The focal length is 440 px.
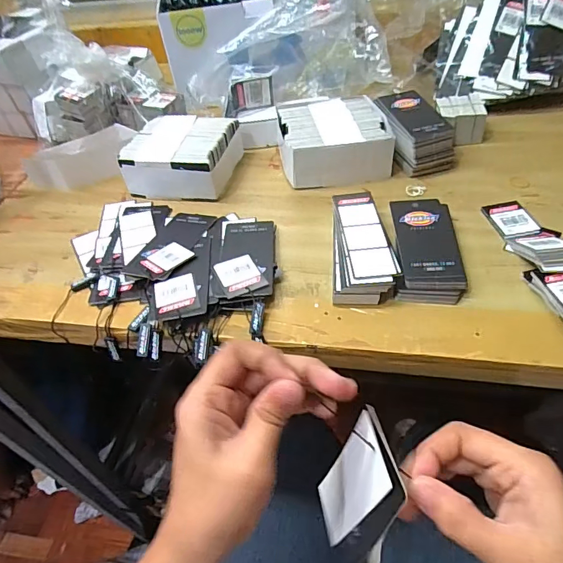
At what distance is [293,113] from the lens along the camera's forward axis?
53.0cm

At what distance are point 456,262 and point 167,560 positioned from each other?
0.997ft

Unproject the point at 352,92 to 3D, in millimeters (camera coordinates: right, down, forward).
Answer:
(93, -250, 575)

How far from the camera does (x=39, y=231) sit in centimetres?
48.7

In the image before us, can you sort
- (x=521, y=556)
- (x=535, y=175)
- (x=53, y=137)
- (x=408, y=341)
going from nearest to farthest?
(x=521, y=556) → (x=408, y=341) → (x=535, y=175) → (x=53, y=137)

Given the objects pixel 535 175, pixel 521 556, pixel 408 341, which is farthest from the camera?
pixel 535 175

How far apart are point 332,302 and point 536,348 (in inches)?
6.23

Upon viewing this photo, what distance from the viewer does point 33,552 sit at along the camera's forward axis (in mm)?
1110

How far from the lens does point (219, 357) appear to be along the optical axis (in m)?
0.220

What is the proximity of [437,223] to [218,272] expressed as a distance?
0.212 metres

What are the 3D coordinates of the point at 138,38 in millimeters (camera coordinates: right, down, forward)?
(-270, -458, 821)

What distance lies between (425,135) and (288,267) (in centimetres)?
21.8

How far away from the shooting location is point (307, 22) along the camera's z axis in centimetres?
56.8

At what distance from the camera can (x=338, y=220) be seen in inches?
16.46

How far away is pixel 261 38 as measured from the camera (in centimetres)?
56.3

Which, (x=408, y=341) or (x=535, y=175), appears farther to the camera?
(x=535, y=175)

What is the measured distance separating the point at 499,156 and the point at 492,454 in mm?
410

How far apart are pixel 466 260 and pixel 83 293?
0.356 metres

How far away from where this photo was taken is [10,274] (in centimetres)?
43.8

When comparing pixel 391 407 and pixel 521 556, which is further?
pixel 391 407

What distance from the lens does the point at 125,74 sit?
0.575 meters

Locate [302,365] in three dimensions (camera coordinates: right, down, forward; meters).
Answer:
(0.011, 0.044, 0.227)

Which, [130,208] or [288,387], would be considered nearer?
[288,387]
